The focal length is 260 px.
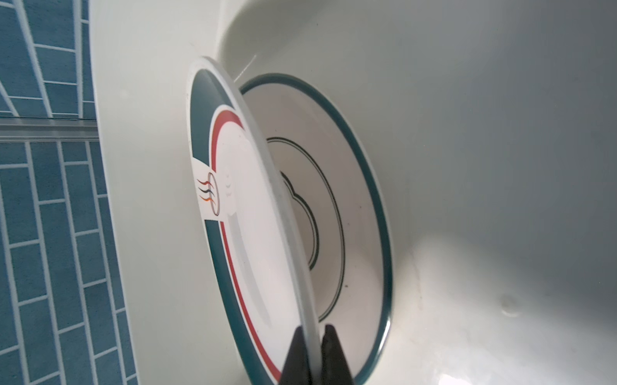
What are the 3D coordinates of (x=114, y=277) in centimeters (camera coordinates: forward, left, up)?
(52.9, 38.7, -15.8)

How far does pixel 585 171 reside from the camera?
68 millimetres

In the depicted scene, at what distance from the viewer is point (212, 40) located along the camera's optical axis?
0.524ft

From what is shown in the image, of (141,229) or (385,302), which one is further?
(141,229)

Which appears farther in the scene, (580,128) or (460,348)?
(460,348)

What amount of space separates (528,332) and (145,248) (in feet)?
0.785

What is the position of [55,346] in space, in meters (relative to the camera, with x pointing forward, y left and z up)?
(0.467, 0.444, -0.252)

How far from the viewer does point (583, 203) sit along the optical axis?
0.069 m

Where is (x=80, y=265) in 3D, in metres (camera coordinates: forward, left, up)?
(0.499, 0.428, -0.128)

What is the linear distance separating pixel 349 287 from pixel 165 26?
169 millimetres

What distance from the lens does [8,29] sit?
0.886ft

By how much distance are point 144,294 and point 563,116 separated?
261mm

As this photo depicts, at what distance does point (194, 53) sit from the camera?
0.546 feet

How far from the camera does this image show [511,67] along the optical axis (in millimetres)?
75

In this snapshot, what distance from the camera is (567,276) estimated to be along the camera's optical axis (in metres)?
0.075

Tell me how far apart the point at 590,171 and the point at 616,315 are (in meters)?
0.037

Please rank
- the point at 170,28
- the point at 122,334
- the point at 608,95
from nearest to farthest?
the point at 608,95, the point at 170,28, the point at 122,334

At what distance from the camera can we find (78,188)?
508 mm

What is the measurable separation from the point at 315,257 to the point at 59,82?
1.499ft

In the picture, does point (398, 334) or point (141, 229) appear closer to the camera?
point (398, 334)

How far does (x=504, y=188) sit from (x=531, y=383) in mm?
61

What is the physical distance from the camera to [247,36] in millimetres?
156

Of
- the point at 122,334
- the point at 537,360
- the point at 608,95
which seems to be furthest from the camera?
the point at 122,334
